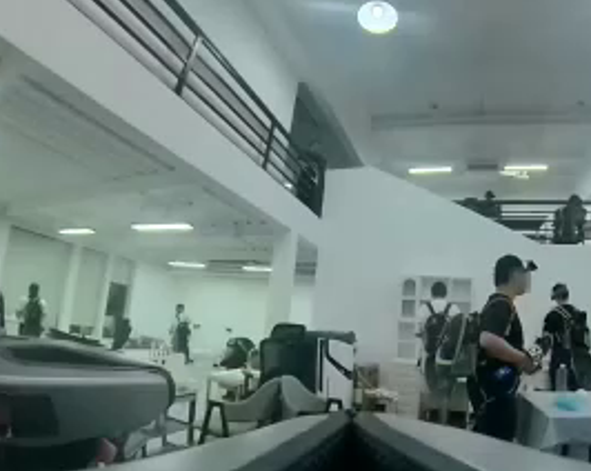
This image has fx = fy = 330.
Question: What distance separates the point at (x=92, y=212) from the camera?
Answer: 5.04 metres

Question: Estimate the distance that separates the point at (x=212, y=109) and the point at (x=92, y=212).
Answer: 2.97 metres

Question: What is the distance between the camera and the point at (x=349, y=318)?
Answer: 4.69 metres

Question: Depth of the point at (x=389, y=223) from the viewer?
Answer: 4.91 metres

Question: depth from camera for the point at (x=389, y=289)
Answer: 4.56 metres

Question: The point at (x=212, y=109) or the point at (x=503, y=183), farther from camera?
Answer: The point at (x=503, y=183)

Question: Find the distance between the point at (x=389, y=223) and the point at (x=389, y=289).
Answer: 1.03 metres

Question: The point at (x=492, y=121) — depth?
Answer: 6.51 metres

